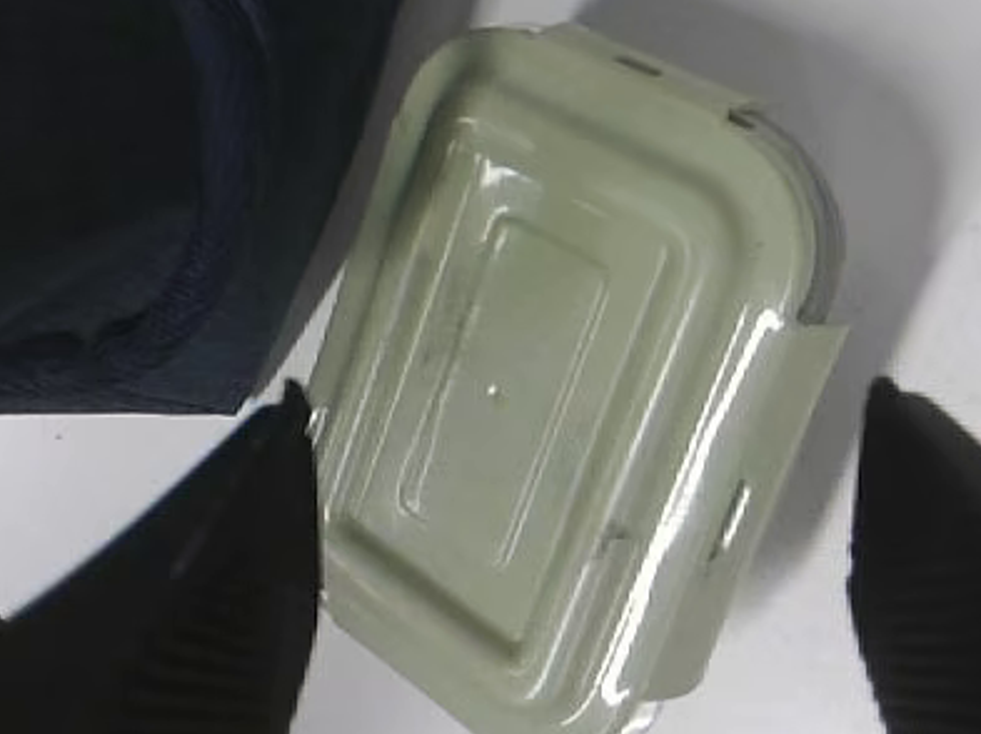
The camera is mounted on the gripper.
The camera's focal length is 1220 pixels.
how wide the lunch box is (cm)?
10.8

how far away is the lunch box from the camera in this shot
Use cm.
25.4

